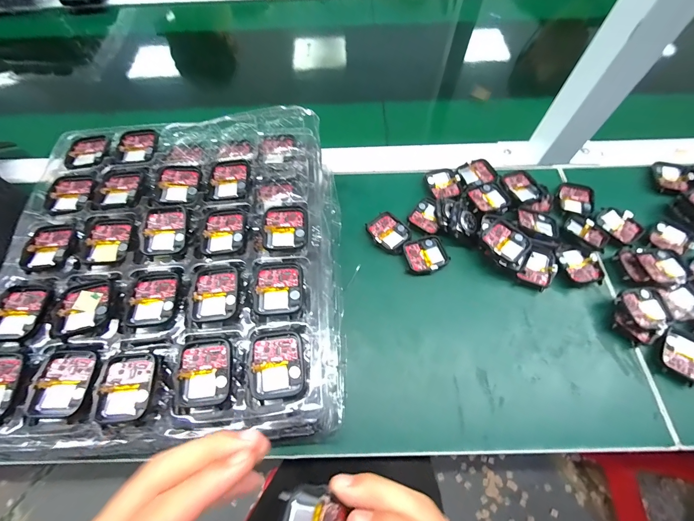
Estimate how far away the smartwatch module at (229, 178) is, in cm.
28.6
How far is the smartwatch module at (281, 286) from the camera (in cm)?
24.0
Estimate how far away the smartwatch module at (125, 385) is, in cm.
20.9
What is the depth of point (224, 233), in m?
0.258
